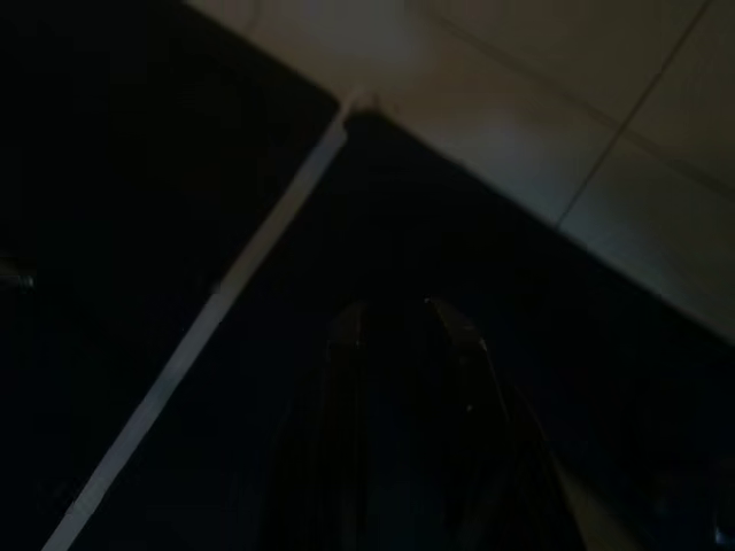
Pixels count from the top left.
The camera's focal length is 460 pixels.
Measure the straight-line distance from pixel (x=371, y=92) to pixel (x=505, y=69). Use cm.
That's roughly 21.0 cm.
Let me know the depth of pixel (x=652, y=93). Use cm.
Around 69.1 cm.
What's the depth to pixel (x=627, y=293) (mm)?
That's 664 mm.
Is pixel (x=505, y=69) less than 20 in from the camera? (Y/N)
N
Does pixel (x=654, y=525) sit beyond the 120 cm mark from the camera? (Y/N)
N
